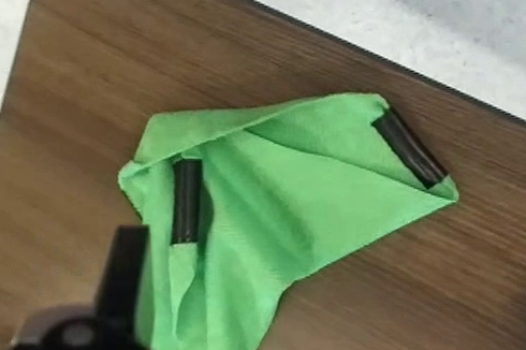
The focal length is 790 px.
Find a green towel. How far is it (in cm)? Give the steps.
Pixel: (309, 187)
Endpoints: (178, 113), (307, 275)
Span in the image = sqrt((307 - 178)**2 + (275 - 113)**2) = 207 px
Real span ~ 12.6 cm
Depth = focal length * real span / span in the image = 790 * 12.6 / 207 = 48.1 cm
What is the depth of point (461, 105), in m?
0.424
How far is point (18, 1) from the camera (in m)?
1.309
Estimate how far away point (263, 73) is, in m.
0.459
